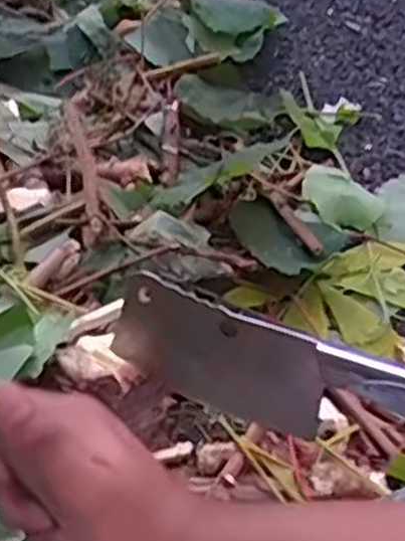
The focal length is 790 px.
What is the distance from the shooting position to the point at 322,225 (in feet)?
2.915

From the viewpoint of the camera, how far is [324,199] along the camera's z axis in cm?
90.6

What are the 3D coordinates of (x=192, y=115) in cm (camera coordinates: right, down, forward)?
(-1.3, -18.5, 96.6)

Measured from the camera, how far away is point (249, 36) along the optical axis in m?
1.080

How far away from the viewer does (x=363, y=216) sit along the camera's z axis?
0.912 meters

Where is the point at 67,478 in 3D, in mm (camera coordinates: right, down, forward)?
(-63, 98, 366)

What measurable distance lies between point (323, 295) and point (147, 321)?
29.4cm

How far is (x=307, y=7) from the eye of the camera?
125.9 centimetres

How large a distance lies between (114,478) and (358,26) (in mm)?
1005

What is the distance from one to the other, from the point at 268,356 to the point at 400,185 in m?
0.479

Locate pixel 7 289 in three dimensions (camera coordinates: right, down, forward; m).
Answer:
(-0.178, 0.017, 0.715)

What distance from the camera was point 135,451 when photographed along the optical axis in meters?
0.391

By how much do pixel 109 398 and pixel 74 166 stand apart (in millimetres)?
328

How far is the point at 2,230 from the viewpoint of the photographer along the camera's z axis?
2.455 feet

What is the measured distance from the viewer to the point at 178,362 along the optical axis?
1.967 ft

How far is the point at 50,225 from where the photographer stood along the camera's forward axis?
0.757 m

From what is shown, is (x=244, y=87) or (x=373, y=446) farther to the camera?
(x=244, y=87)

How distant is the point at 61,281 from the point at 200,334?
0.212 meters

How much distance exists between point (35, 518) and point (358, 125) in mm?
782
